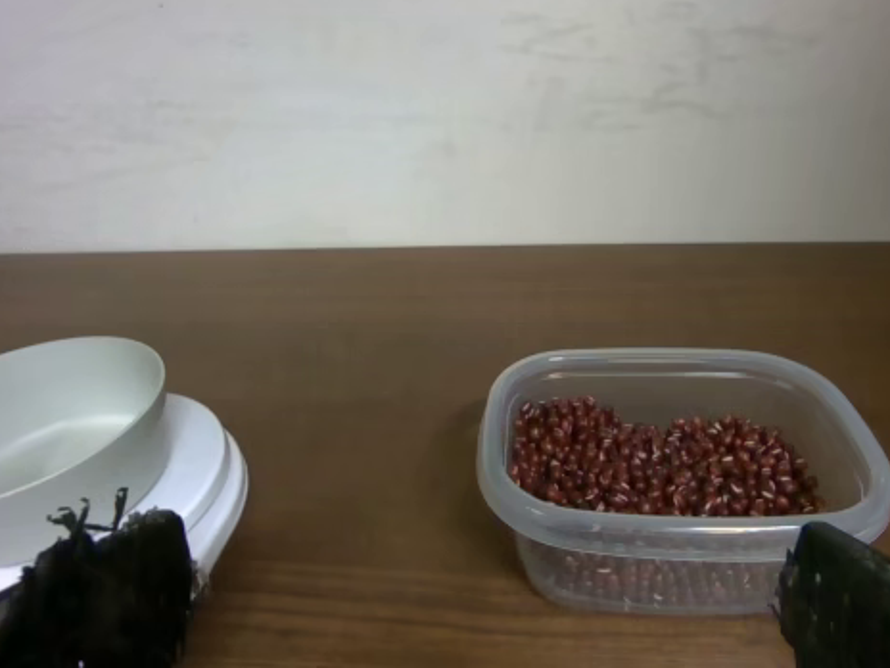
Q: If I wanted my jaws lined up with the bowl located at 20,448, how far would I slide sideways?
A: 24.2 centimetres left
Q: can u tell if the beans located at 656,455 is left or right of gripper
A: right
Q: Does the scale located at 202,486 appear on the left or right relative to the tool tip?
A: left
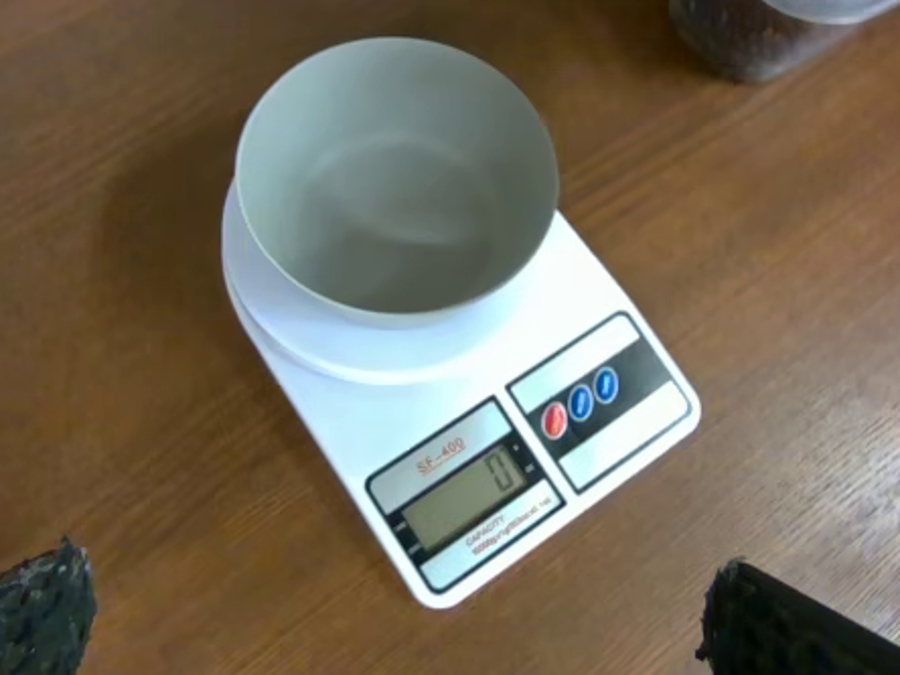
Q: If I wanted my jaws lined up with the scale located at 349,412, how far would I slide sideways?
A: 2.5 centimetres left
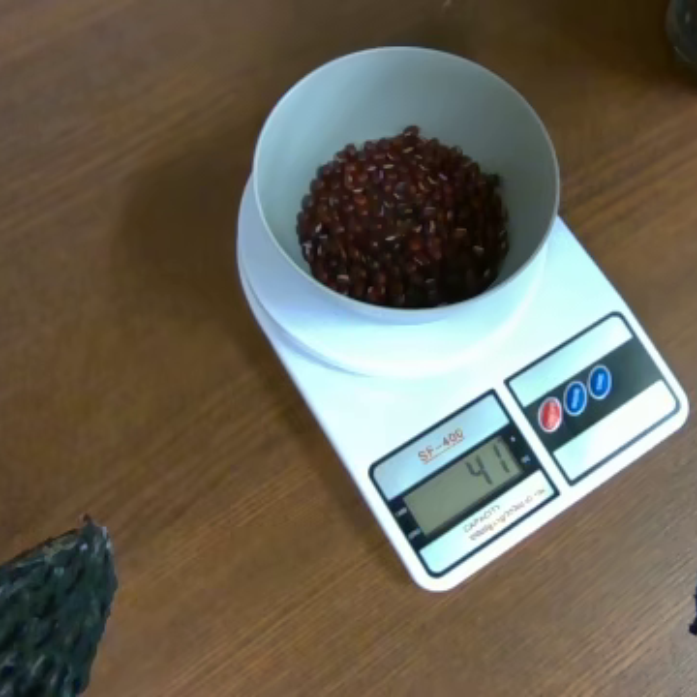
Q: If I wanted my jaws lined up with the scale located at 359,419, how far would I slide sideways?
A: 2.5 centimetres left
